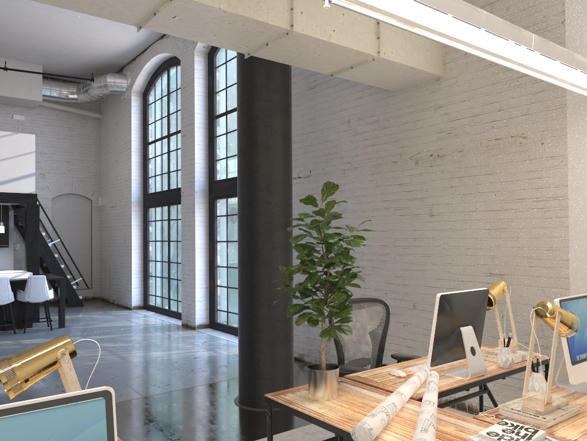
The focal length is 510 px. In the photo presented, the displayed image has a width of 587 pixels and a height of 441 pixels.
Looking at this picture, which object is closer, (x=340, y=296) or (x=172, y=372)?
(x=340, y=296)

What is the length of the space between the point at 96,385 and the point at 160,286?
5229mm

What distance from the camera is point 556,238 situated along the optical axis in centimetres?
384

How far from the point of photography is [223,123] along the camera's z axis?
8.51 meters

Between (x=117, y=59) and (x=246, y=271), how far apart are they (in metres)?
8.26

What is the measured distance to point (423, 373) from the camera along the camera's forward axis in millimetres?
2745

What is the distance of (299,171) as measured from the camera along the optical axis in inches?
250

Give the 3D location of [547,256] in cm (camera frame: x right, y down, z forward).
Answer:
(195, 21, 390)

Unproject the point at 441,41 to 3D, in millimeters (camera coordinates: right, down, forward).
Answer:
(646, -816, 2217)

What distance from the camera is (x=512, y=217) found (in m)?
4.12

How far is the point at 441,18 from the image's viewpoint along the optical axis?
84.0 inches

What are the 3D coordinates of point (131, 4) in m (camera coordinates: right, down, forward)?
(-1.01, -1.39, 3.17)

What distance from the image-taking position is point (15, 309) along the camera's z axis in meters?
8.74

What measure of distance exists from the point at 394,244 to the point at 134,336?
4.85m

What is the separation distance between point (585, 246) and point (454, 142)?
4.69 feet

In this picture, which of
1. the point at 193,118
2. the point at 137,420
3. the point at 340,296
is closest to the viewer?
the point at 340,296

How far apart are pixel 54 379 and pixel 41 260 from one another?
7.18 meters

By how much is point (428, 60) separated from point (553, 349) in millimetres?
3059

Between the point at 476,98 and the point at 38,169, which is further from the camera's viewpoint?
the point at 38,169

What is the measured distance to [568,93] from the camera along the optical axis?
12.4 feet

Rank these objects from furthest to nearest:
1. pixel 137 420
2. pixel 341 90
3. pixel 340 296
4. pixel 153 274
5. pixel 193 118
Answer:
pixel 153 274, pixel 193 118, pixel 341 90, pixel 137 420, pixel 340 296

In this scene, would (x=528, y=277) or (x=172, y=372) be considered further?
(x=172, y=372)

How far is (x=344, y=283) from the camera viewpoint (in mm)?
2511
